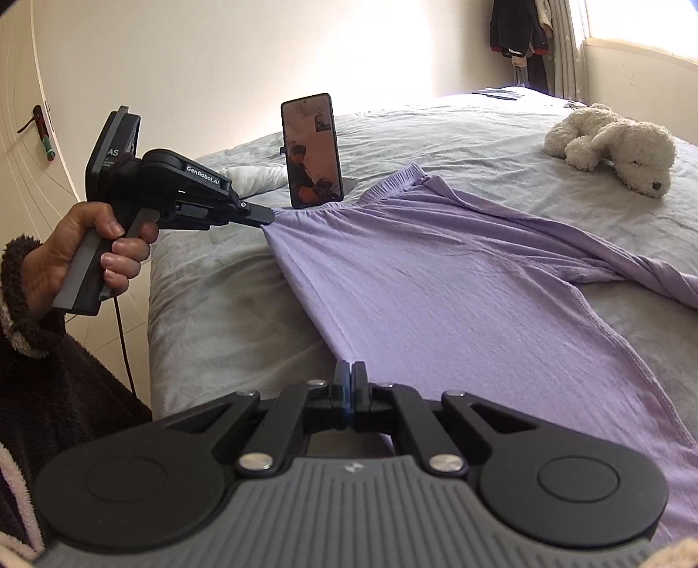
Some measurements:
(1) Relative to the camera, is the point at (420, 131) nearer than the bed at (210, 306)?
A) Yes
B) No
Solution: B
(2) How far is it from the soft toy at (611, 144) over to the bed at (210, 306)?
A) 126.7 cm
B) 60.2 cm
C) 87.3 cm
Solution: B
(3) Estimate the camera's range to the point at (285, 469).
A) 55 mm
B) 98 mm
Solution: A
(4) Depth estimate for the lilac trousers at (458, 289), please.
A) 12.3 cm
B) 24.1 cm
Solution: B
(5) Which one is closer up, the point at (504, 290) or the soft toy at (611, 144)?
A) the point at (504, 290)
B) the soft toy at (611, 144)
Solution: A
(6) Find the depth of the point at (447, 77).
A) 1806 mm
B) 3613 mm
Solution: A
